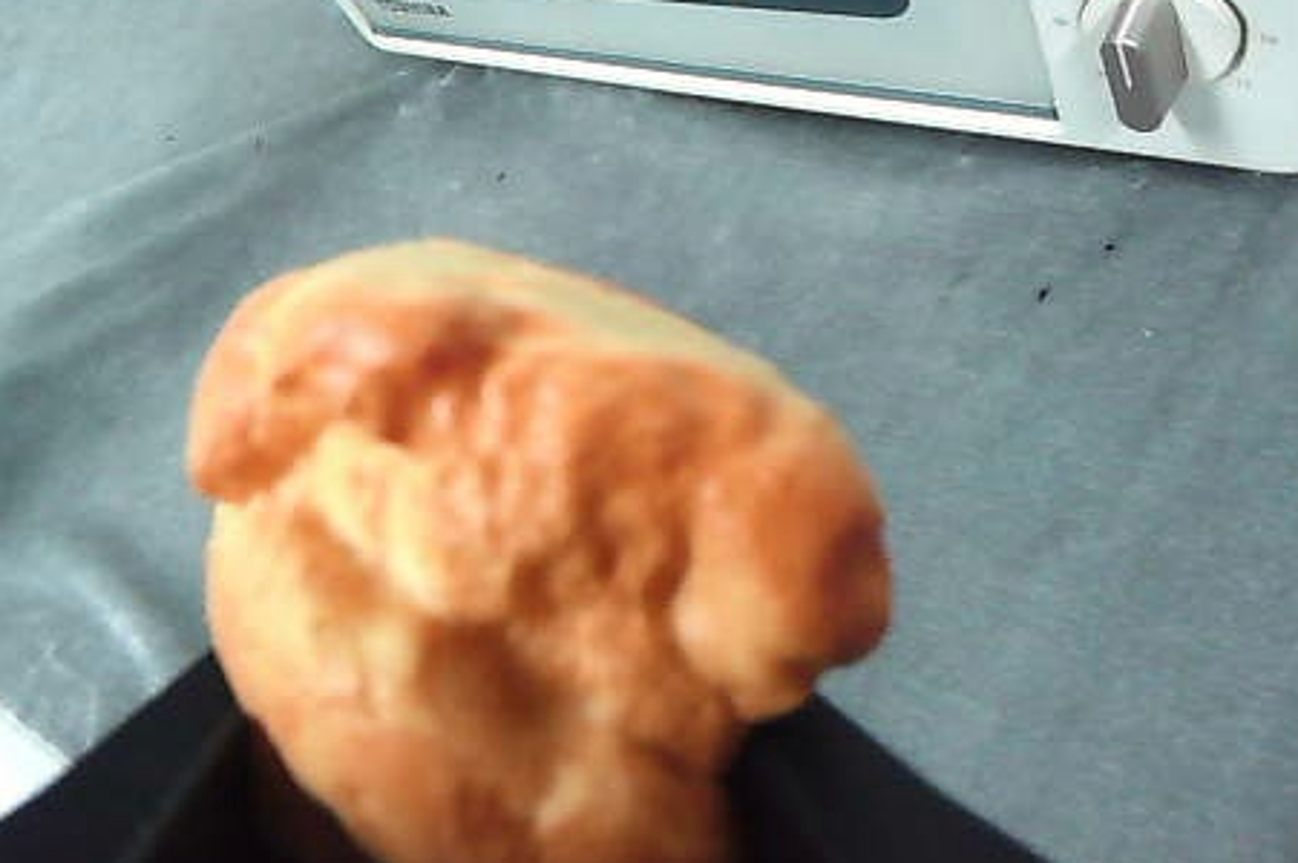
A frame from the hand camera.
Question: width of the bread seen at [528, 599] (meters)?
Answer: 0.043 meters

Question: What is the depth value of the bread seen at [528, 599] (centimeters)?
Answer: 8.1 centimeters

